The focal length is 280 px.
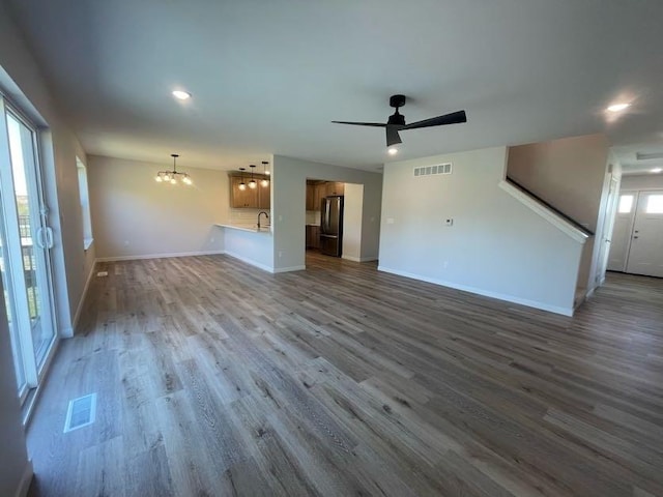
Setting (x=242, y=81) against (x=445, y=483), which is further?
(x=242, y=81)

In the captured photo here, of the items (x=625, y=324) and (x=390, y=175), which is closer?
(x=625, y=324)

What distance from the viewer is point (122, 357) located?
2547mm

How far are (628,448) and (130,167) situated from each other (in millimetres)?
8992

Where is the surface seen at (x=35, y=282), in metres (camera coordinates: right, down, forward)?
(-2.78, 0.32, 2.60)

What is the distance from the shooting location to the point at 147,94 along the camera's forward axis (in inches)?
108

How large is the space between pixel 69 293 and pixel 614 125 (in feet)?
21.4

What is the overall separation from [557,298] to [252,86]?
16.0 ft

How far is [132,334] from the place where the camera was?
2.99m

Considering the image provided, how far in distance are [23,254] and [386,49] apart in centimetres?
318

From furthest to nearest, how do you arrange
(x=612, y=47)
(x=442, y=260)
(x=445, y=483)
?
1. (x=442, y=260)
2. (x=612, y=47)
3. (x=445, y=483)

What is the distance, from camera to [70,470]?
146cm

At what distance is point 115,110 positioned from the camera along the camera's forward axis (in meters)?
3.24

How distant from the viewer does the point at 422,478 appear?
4.81ft

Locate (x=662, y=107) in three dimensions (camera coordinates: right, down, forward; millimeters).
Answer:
(3220, -1376, 2686)

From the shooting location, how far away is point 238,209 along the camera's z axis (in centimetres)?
845

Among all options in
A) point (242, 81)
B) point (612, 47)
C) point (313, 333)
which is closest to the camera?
point (612, 47)

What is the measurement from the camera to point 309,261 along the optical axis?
292 inches

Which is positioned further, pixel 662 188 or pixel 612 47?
pixel 662 188

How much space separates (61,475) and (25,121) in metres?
2.70

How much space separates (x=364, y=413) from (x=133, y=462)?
4.52 feet

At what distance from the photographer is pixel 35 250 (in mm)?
2605

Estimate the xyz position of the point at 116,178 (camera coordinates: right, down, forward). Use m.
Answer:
(-5.12, -1.67, 6.57)
